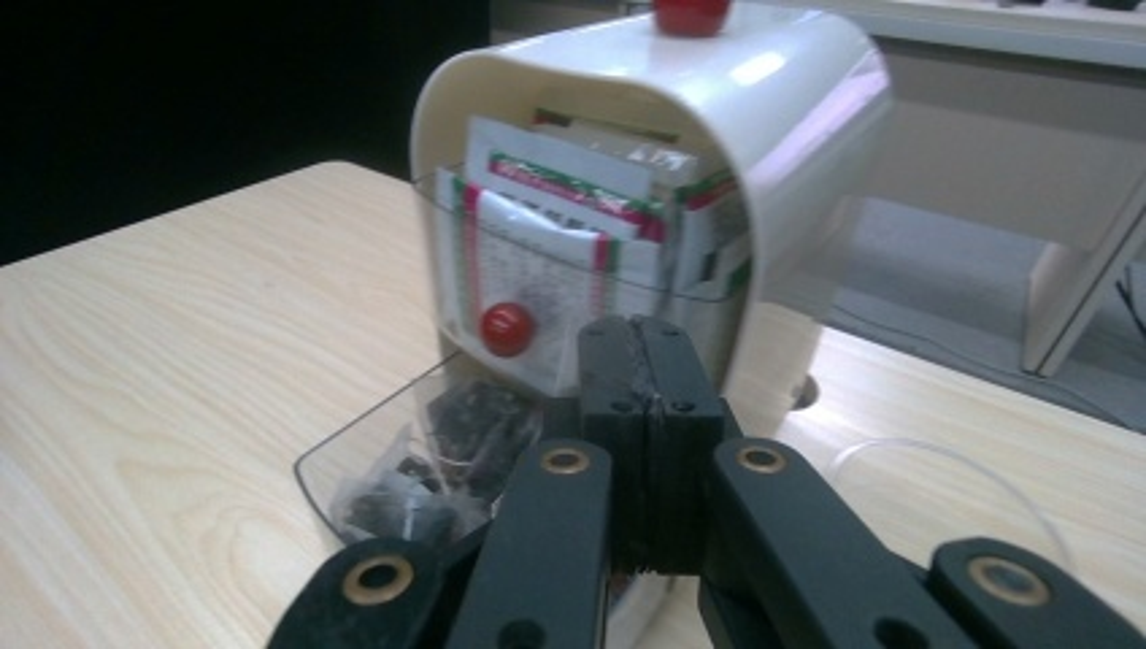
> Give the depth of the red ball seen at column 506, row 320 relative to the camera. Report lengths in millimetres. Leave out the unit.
178
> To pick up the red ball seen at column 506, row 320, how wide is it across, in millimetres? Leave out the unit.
16
